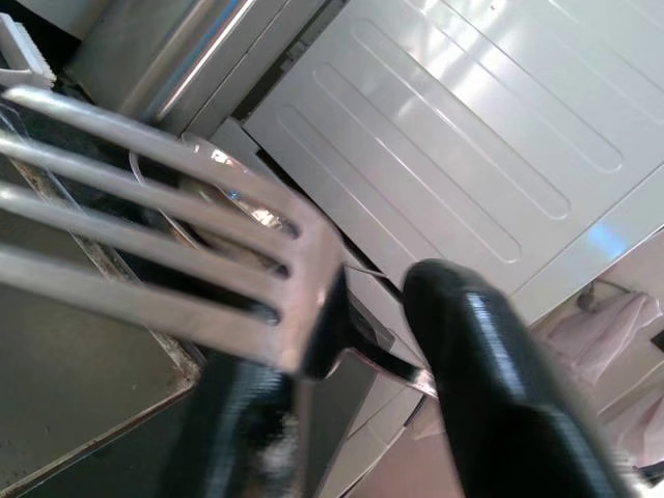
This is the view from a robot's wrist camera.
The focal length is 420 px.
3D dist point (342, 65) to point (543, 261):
40.0 cm
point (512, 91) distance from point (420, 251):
25.2 cm
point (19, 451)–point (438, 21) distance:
64.1 cm
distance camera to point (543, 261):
55.5 cm
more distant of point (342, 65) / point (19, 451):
Point (342, 65)
